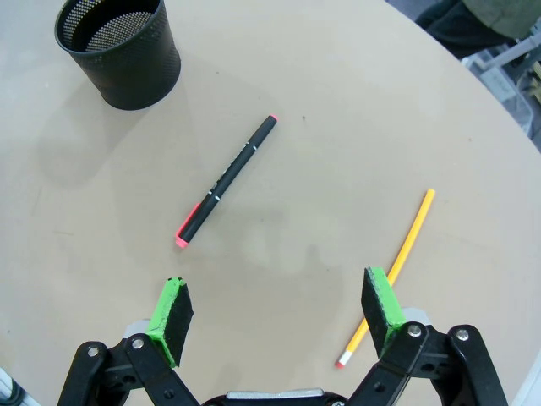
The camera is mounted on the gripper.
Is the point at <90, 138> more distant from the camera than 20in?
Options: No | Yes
No
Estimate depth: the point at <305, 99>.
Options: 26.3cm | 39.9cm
26.3cm
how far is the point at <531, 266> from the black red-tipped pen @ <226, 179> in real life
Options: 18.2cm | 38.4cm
38.4cm
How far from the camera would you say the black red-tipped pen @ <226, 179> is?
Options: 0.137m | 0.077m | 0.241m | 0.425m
0.241m
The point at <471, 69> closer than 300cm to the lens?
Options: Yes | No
Yes
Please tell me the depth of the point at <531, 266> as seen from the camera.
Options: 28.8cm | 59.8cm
28.8cm
